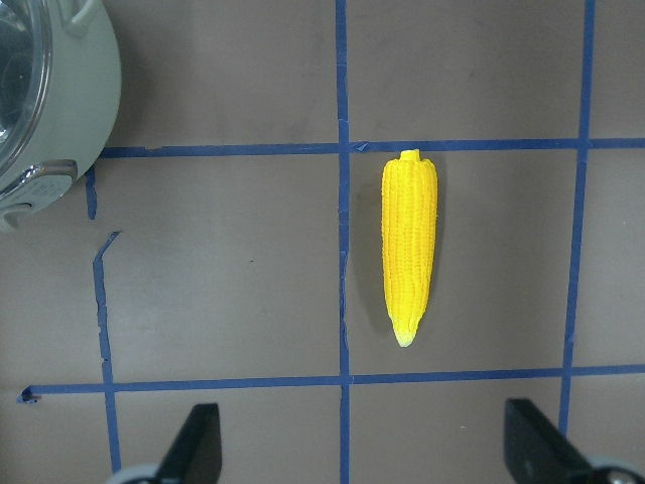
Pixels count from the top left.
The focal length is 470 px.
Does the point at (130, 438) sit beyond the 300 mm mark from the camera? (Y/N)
Y
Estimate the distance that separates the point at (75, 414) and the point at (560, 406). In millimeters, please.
roughly 519 mm
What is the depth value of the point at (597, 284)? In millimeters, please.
Somewhere near 487 mm.
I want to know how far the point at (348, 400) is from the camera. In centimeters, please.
Around 50 cm.
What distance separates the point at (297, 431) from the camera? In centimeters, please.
50 cm or so.
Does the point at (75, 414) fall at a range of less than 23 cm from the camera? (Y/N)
N
